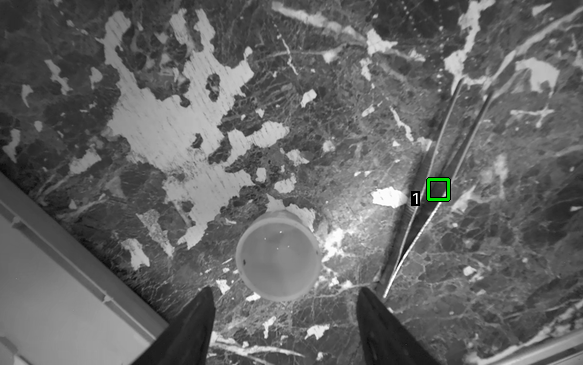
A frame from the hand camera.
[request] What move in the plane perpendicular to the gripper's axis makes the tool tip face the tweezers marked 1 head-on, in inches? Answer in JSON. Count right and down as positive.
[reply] {"right_in": 4.0, "down_in": -1.0}
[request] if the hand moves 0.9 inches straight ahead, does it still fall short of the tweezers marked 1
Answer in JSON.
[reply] {"value": true}
